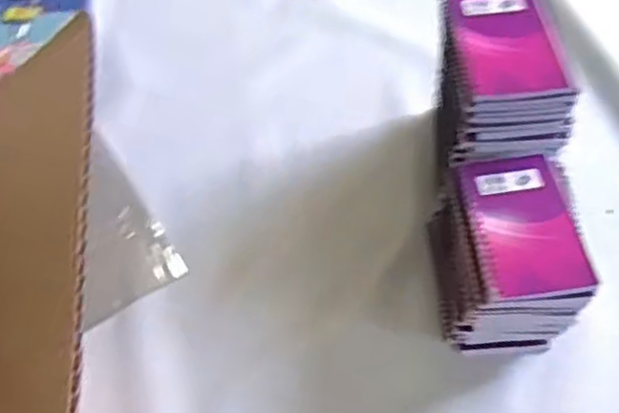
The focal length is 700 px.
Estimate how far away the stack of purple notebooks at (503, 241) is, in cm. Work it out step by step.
Endpoints: (513, 158), (513, 349)
Actual size ≈ 16.6 cm
Apparent size = 349 - 158 = 191 px
Distance = focal length · actual size / apparent size = 700 · 16.6 / 191 = 60.8 cm
